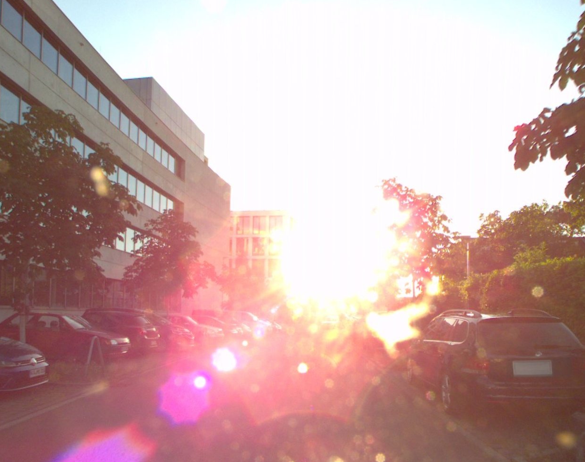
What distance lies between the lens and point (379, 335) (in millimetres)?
16060

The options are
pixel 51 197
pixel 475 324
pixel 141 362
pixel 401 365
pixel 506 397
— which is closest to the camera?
pixel 506 397

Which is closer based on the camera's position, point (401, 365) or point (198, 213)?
point (401, 365)

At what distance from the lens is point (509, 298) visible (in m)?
13.9

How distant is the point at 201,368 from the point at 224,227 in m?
36.3

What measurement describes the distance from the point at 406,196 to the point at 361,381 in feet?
19.5

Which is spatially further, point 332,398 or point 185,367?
point 185,367

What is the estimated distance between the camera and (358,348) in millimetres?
19019

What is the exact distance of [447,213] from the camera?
42.5 ft

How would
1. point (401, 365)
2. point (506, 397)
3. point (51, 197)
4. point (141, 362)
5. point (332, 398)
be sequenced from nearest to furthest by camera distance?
point (506, 397), point (332, 398), point (51, 197), point (401, 365), point (141, 362)

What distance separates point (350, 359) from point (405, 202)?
5.11 meters

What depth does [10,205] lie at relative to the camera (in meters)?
9.13

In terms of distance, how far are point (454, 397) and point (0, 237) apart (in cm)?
1066

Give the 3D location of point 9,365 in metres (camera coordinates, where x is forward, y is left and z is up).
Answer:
(7.34, 4.76, -2.23)

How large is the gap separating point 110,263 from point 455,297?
735 inches

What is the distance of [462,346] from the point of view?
6075 millimetres

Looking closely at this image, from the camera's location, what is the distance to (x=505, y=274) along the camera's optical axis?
14475 mm

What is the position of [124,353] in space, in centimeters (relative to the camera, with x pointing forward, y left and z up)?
(1283, 489, -352)

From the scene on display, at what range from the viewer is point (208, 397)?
7.73 m

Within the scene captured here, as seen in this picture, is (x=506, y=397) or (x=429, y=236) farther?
(x=429, y=236)

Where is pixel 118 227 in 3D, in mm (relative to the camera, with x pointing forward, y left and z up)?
(12352, 4696, 62)

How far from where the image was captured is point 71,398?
7766 mm

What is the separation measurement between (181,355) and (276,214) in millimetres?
58603
